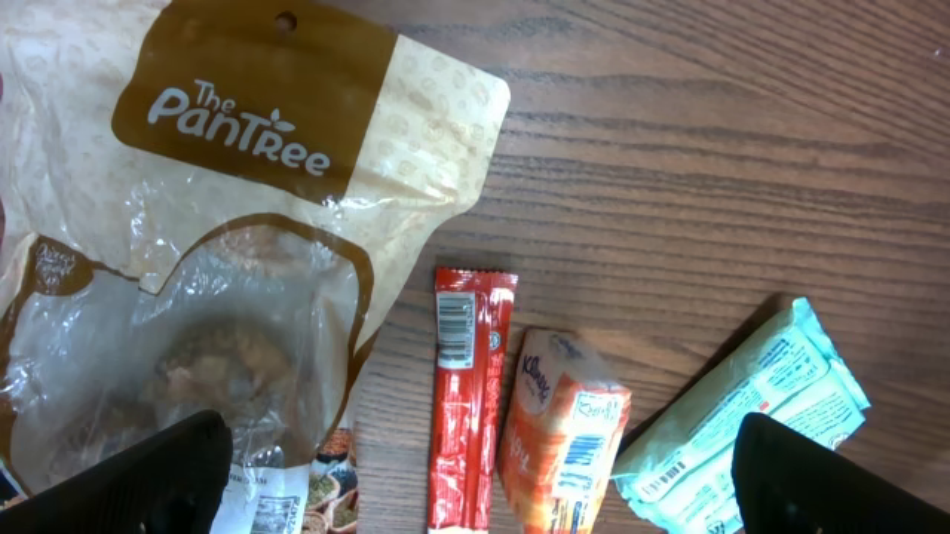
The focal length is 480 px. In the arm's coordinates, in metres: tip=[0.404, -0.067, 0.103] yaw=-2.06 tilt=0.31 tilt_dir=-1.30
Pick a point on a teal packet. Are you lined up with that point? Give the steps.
Teal packet: pixel (783, 378)
Spot straight below the gripper: (412, 286)
Error right in the image ≈ 0.169 m
Error up in the image ≈ -0.047 m
Image right, in the arm's axes = (cos(yaw), sin(yaw)) = (cos(-2.06), sin(-2.06)) = (-0.470, -0.883)
Image up, in the arm's axes = (-sin(yaw), cos(yaw)) = (0.883, -0.470)
Move = error right × image right + error up × image up = 0.169 × (-0.470, -0.883) + (-0.047) × (0.883, -0.470) = (-0.121, -0.127) m
Goal = tip + move = (0.404, -0.067) + (-0.121, -0.127) = (0.283, -0.194) m
Length of the move = √((-0.121)² + (-0.127)²) = 0.175 m
Lined up (within 0.02 m)? 0.175 ≥ 0.02, so no
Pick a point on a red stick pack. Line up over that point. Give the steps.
Red stick pack: pixel (472, 294)
Spot straight below the gripper: (412, 286)
Error right in the image ≈ 0.023 m
Error up in the image ≈ -0.003 m
Image right, in the arm's axes = (cos(yaw), sin(yaw)) = (cos(-2.06), sin(-2.06)) = (-0.470, -0.883)
Image up, in the arm's axes = (-sin(yaw), cos(yaw)) = (0.883, -0.470)
Move = error right × image right + error up × image up = 0.023 × (-0.470, -0.883) + (-0.003) × (0.883, -0.470) = (-0.013, -0.019) m
Goal = tip + move = (0.404, -0.067) + (-0.013, -0.019) = (0.391, -0.086) m
Length of the move = √((-0.013)² + (-0.019)²) = 0.023 m
Lined up before the move (within 0.02 m)? 0.023 ≥ 0.02, so no
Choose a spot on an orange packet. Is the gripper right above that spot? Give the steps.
Orange packet: pixel (569, 413)
Spot straight below the gripper: (412, 286)
Error right in the image ≈ 0.050 m
Error up in the image ≈ -0.036 m
Image right, in the arm's axes = (cos(yaw), sin(yaw)) = (cos(-2.06), sin(-2.06)) = (-0.470, -0.883)
Image up, in the arm's axes = (-sin(yaw), cos(yaw)) = (0.883, -0.470)
Move = error right × image right + error up × image up = 0.050 × (-0.470, -0.883) + (-0.036) × (0.883, -0.470) = (-0.055, -0.027) m
Goal = tip + move = (0.404, -0.067) + (-0.055, -0.027) = (0.349, -0.094) m
Length of the move = √((-0.055)² + (-0.027)²) = 0.061 m
Lined up (within 0.02 m)? 0.061 ≥ 0.02, so no
